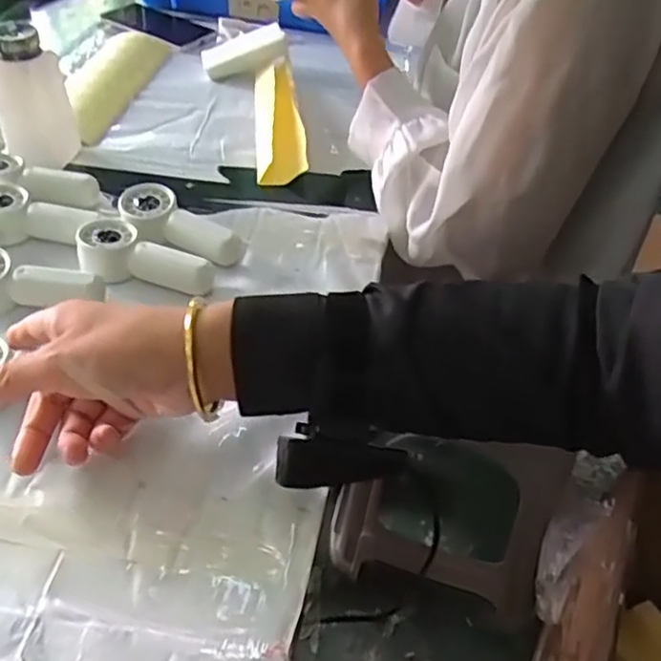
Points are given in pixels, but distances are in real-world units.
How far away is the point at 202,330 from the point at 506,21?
1.007ft

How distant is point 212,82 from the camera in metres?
0.819

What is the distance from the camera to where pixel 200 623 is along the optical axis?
1.132 feet

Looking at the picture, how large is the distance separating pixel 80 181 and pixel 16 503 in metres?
0.327

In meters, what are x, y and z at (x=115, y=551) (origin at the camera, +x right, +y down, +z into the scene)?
(-0.120, 0.123, 0.374)

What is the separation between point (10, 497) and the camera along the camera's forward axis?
39.5 cm

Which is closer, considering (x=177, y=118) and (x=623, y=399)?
(x=623, y=399)

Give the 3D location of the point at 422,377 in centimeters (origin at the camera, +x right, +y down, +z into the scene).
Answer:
(4.7, 2.4, 33.9)

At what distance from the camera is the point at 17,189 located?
1.890 ft

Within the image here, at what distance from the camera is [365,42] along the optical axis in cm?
58.4

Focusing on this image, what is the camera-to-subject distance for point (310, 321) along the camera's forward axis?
1.128ft

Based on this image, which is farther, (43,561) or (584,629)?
(584,629)

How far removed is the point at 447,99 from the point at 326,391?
0.357m

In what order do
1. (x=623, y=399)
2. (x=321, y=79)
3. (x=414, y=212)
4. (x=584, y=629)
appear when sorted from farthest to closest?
(x=321, y=79) → (x=584, y=629) → (x=414, y=212) → (x=623, y=399)

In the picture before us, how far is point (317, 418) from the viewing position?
36.8 cm

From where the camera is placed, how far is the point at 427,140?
0.553 m

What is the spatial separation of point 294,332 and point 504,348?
0.106 meters

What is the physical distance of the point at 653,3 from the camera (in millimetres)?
567

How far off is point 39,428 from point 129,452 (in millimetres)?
54

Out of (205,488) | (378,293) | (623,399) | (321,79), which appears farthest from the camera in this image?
(321,79)

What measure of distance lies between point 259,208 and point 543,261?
26.4 centimetres

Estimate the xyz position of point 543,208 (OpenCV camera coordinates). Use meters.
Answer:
(0.174, -0.100, 0.552)

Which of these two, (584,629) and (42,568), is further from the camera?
(584,629)
